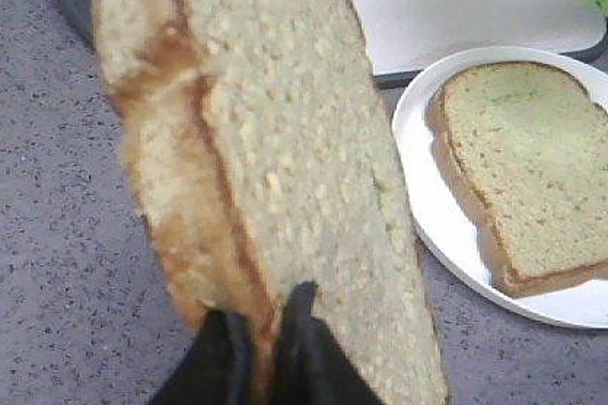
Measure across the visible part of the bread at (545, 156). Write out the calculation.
Real size ≈ 13.8 cm
Edge pixels: (501, 62), (602, 277)
Size in the image = √((602 - 501)² + (277 - 62)²) = 238 px
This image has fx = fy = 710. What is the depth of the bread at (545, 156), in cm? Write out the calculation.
Distance from the camera = focal length · real size / size in the image = 710 · 13.8 / 238 = 41.2 cm
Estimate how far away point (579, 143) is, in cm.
39.7
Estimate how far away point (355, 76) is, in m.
0.18
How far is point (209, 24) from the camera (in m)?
0.12
